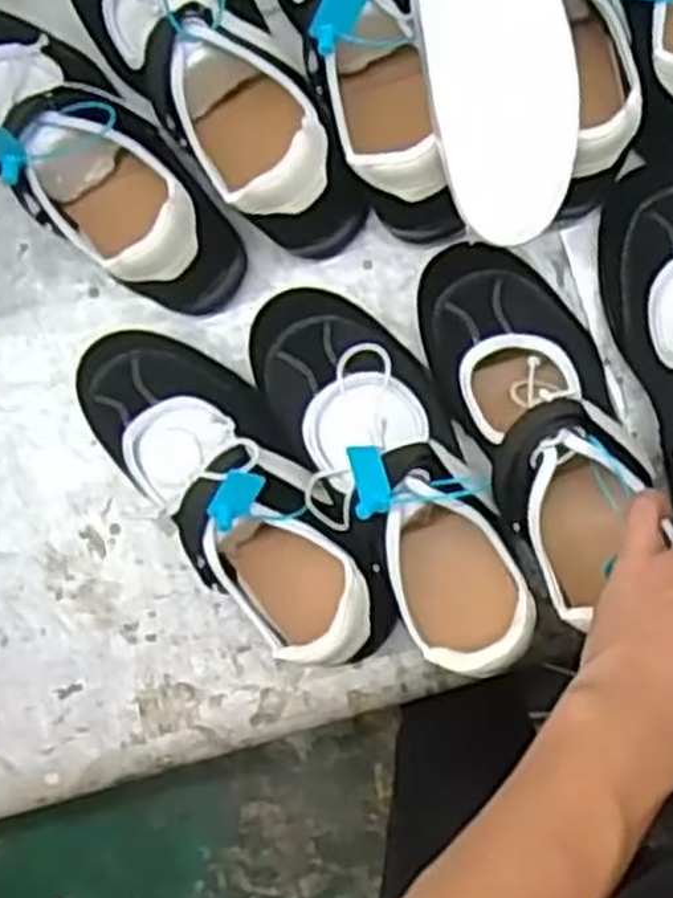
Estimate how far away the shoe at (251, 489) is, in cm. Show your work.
Edge pixels: (109, 333), (364, 659)
Real size across the view ≈ 24.2 cm
Size in the image = √((364 - 109)² + (659 - 333)²) = 414 px
Focal length ≈ 1020 px
Depth = focal length × real size / size in the image = 1020 × 24.2 / 414 = 59.6 cm
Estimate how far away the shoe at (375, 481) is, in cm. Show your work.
Edge pixels: (294, 289), (496, 675)
Real size across the view ≈ 24.5 cm
Size in the image = √((496 - 294)² + (675 - 289)²) = 436 px
Depth = focal length × real size / size in the image = 1020 × 24.5 / 436 = 57.3 cm
